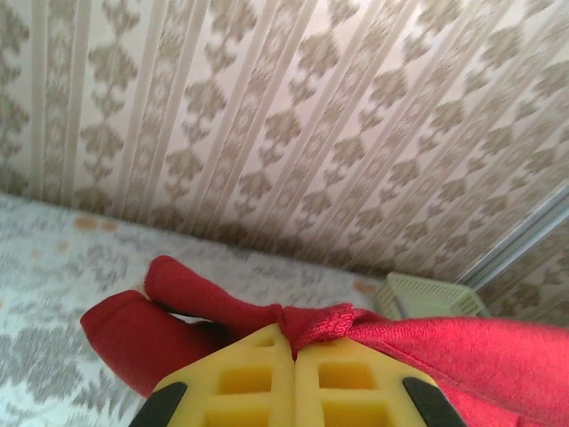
What's the z-distance of pixel <281, 225> from the camera? Answer in a sentence. In camera coordinates, pixel <281, 225> has a depth of 774 mm.
What's the z-distance of pixel <20, 123> from the camera? Answer in a sentence. In camera coordinates, pixel <20, 123> has a depth of 552 mm.
What's the z-distance of pixel <2, 130> from the camera? Answer in a sentence. In camera coordinates, pixel <2, 130> has a depth of 555 mm.
